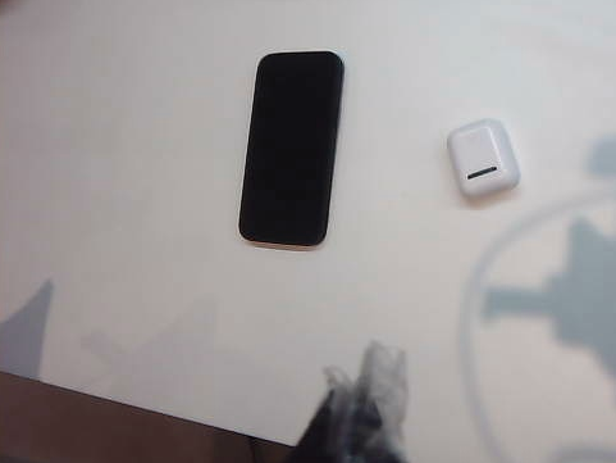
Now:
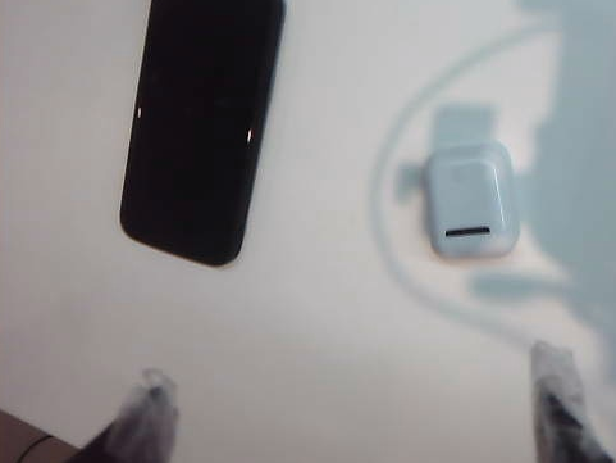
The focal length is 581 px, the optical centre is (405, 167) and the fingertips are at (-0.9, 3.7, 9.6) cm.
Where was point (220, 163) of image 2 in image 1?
[309, 174]
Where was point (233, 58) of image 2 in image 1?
[313, 103]
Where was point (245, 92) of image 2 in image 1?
[322, 124]
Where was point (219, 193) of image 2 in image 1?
[309, 194]
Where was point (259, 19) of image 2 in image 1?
[327, 78]
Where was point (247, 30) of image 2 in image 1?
[321, 84]
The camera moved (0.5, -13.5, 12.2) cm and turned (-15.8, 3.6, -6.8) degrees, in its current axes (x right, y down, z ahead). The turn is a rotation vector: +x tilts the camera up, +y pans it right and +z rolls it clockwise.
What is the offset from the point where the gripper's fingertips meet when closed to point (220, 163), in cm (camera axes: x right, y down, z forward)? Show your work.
Match in image 1: (309, 174)
Lens distortion: small
With the camera's turn undone = (309, 174) rotated by (15.8, -3.6, 6.8) degrees = (276, -5)
Shift in y = -5 - 163 = -168 px
Pixels from centre = -5 - 167 = -172 px
Depth = (focal length * move down - pixels from centre * move ahead) / shift = (581 * (-13.5) - (-172) * 12.2) / (-168) = (-7843.5 - (-2098.4)) / (-168) = -5745.1 / (-168) = 34.2 cm
Right of the camera = (x - centre x) * depth / focal length = (220 - 405) * 34.2 / 581 = -10.9 cm
Down from the camera = (y - centre y) * depth / focal length = (163 - 167) * 34.2 / 581 = -0.2 cm
From the fingertips = (right, down, depth) - fingertips = (-10.9, -0.2, 34.2) - (-0.9, 3.7, 9.6) = (-10.0, -3.9, 24.6) cm
Between the fingers? no
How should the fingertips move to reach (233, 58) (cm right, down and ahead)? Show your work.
Match in image 1: (313, 103)
Lens distortion: small
With the camera's turn undone = (313, 103) rotated by (15.8, -3.6, 6.8) degrees = (286, -84)
Shift in y = -84 - 58 = -142 px
Pixels from centre = -84 - 167 = -251 px
Depth = (focal length * move down - pixels from centre * move ahead) / shift = (581 * (-13.5) - (-251) * 12.2) / (-142) = (-7843.5 - (-3062.2)) / (-142) = -4781.3 / (-142) = 33.7 cm
Right of the camera = (x - centre x) * depth / focal length = (233 - 405) * 33.7 / 581 = -10.0 cm
Down from the camera = (y - centre y) * depth / focal length = (58 - 167) * 33.7 / 581 = -6.3 cm
From the fingertips = (right, down, depth) - fingertips = (-10.0, -6.3, 33.7) - (-0.9, 3.7, 9.6) = (-9.1, -10.0, 24.1) cm
Between the fingers? no
